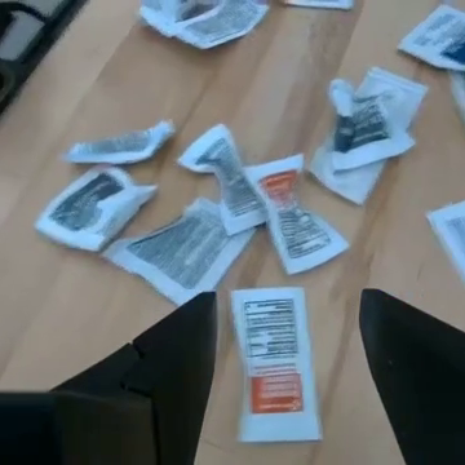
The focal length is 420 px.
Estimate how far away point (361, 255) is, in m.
0.197
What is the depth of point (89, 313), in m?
0.195
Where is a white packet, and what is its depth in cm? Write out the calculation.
Position in the image: (278, 417)
Edges: (271, 288), (280, 441)
Apparent size = √((280 − 271)² + (441 − 288)²) = 153 px
Real size ≈ 6.3 cm
Distance = focal length × real size / apparent size = 420 × 6.3 / 153 = 17.3 cm
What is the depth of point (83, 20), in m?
0.284
